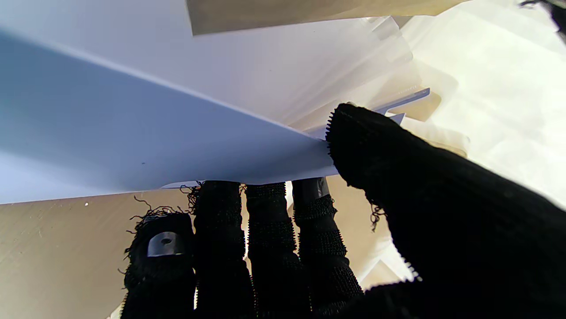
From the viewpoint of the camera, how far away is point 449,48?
509 millimetres

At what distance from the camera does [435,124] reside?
1.563 feet

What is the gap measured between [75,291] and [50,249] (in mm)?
154

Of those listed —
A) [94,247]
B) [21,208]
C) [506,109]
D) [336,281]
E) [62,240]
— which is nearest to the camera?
[336,281]

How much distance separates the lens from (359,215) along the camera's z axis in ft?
1.636

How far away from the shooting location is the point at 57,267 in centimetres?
31.7

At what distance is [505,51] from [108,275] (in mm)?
859

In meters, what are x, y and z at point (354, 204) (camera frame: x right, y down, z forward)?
(0.159, 0.095, 0.506)

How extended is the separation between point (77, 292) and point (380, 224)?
0.547 metres

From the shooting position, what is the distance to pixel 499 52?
1.570 feet

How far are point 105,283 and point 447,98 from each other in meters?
0.737

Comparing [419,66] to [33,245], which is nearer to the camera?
[33,245]

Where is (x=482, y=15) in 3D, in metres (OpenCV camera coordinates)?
(0.437, -0.309, 0.509)

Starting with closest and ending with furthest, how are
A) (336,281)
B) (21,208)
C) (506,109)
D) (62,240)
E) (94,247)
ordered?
(336,281), (21,208), (62,240), (94,247), (506,109)

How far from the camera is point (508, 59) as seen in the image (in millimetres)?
469

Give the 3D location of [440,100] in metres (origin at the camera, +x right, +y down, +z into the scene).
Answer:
(0.328, -0.119, 0.486)

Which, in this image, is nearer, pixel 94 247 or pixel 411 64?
pixel 94 247

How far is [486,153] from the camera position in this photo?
0.436m

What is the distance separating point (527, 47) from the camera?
0.466m

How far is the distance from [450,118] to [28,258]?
2.245 ft

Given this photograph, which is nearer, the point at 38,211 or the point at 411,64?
the point at 38,211

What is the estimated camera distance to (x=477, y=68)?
1.580 ft

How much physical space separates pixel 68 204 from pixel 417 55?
658 mm
